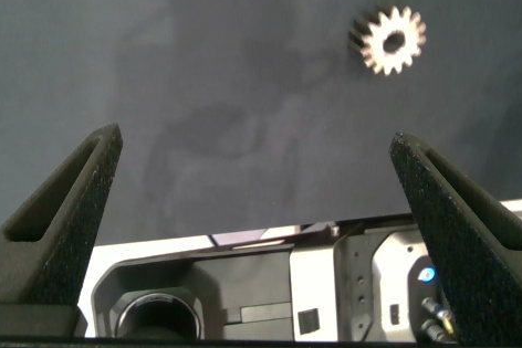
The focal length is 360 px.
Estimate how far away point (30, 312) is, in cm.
6.1
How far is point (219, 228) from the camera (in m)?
0.332
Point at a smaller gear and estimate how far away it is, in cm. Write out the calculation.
Position in the image: (387, 35)
Edges: (361, 54), (425, 26)
Size in pixels = √((425 - 361)² + (54 - 26)²) = 70 px
Real size ≈ 4.3 cm
Depth = focal length · real size / size in pixels = 360 · 4.3 / 70 = 22.1 cm
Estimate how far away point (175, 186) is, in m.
0.302
